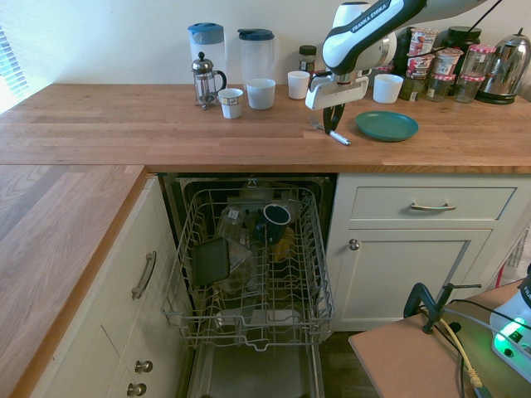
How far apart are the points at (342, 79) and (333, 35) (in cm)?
16.4
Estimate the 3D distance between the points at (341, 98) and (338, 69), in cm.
20.3
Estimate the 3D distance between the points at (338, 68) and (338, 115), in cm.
25.6
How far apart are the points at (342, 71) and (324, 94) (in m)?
0.16
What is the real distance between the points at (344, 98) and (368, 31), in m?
0.29
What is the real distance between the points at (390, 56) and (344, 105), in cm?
21.6
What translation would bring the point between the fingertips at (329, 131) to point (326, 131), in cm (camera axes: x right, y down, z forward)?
-1.4, 0.4, -2.1
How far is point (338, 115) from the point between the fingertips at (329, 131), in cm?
5.7
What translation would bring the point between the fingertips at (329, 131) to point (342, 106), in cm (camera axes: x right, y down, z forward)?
2.6, -6.1, -5.2
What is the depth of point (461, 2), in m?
0.54
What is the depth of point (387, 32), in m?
0.62
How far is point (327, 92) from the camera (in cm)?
88.2
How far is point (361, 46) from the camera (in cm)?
66.1
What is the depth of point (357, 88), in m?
0.93
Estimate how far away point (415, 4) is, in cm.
56.0
